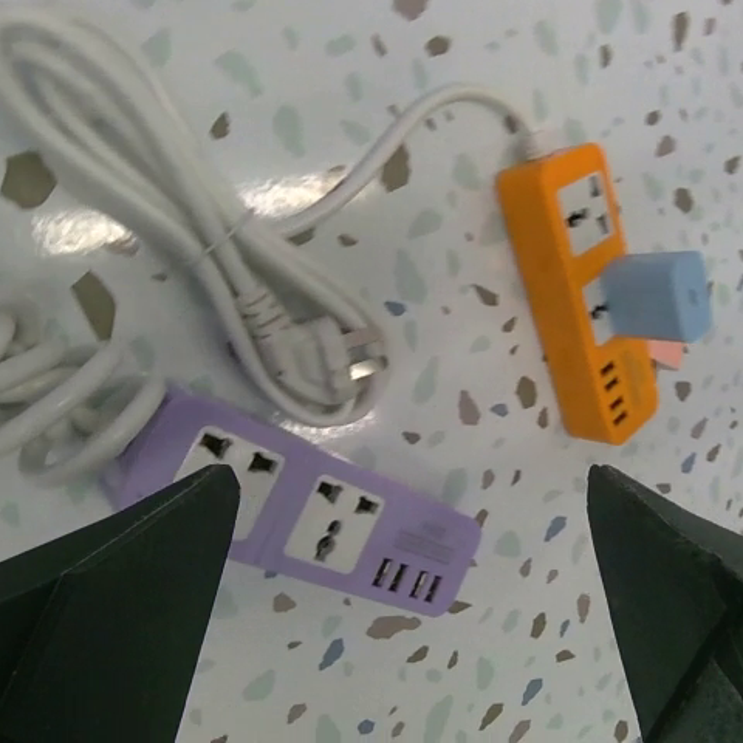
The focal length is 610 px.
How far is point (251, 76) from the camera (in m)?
0.23
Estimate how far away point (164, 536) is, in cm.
10.9
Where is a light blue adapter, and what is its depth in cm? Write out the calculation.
Pixel: (658, 296)
Opposite edges: (603, 301), (710, 295)
Apparent size = sqrt((710 - 603)^2 + (301 - 295)^2) = 107 px
Actual size: about 5.1 cm
Depth = focal length * actual size / apparent size = 610 * 5.1 / 107 = 29.1 cm
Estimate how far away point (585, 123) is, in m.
0.33
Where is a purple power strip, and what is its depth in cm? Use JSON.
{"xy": [311, 519], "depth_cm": 23.2}
